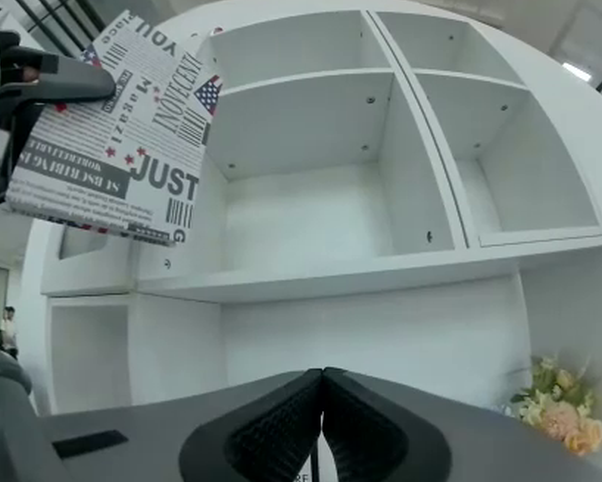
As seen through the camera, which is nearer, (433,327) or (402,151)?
(402,151)

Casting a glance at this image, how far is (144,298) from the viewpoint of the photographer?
10.54 inches

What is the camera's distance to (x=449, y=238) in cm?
21.3

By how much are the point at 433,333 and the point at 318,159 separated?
1.529ft

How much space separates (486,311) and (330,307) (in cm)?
34.7

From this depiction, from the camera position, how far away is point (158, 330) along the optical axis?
0.277 m

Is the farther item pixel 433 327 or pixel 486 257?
pixel 433 327

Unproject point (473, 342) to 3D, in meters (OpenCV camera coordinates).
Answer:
(0.358, 0.212, 0.357)

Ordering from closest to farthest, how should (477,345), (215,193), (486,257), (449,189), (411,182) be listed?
1. (486,257)
2. (449,189)
3. (411,182)
4. (477,345)
5. (215,193)

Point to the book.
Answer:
[125,137]

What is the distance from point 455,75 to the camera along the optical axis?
285 mm

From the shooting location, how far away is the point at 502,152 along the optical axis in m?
0.381

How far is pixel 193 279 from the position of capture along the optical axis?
9.70 inches

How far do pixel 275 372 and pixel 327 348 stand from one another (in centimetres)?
11.8

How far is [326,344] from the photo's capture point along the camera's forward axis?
16.29 inches

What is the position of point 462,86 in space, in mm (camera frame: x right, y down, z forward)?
(284, -289, 299)

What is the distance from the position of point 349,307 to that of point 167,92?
0.451m

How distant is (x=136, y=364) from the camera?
0.746 ft
